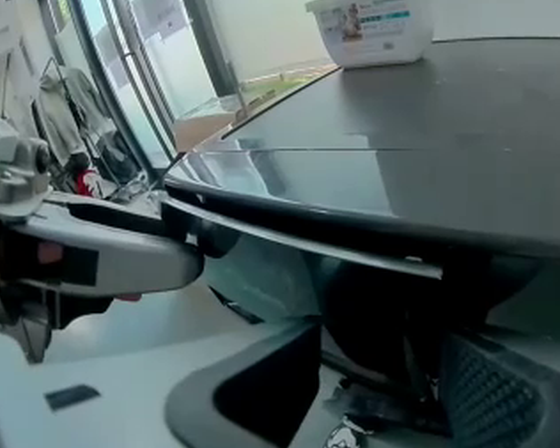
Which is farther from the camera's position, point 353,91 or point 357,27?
point 357,27

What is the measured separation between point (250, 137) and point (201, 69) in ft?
5.67

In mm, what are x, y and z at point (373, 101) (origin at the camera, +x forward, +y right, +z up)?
(147, 54, 76)

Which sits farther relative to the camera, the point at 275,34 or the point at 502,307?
the point at 275,34

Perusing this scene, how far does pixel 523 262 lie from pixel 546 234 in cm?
1.6

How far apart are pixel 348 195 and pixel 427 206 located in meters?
0.03

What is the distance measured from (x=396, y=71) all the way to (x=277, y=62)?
47.57 inches

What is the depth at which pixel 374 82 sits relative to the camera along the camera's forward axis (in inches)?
7.15

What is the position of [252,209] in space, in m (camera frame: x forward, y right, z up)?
(0.125, -0.012, 0.006)

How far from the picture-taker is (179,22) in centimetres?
141.8

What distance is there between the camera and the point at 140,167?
2725mm

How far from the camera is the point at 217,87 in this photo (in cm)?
155.9

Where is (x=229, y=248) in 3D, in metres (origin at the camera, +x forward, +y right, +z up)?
(0.145, -0.026, -0.013)

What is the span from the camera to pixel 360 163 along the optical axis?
0.11 meters

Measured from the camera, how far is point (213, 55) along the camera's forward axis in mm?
1399

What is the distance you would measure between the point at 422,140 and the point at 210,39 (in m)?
1.64

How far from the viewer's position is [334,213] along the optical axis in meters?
0.11

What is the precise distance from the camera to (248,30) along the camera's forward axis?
121.1cm

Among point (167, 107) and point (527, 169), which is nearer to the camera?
point (527, 169)

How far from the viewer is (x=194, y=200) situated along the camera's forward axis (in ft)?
0.53

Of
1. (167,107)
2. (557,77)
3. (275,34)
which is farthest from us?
(167,107)

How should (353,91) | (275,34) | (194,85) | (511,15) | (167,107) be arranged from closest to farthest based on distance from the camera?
1. (353,91)
2. (511,15)
3. (275,34)
4. (194,85)
5. (167,107)

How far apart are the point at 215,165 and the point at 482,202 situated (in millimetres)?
141
